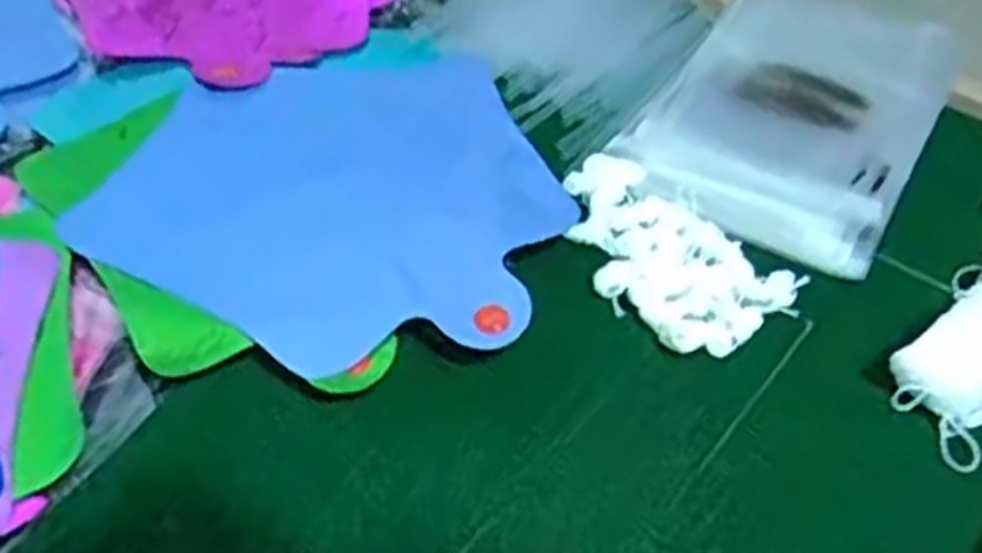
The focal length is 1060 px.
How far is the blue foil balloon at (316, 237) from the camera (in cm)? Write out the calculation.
Endpoints: (64, 241), (544, 164)
Actual size ≈ 24.5 cm
Size in pixels = √((544 - 64)² + (241 - 164)²) = 486 px
Depth = focal length · actual size / size in pixels = 1060 · 24.5 / 486 = 53.4 cm
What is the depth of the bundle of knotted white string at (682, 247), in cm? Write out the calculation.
Endpoints: (571, 172), (793, 317)
Actual size ≈ 13.1 cm
Size in pixels = √((793 - 571)² + (317 - 172)²) = 265 px
Depth = focal length · actual size / size in pixels = 1060 · 13.1 / 265 = 52.4 cm
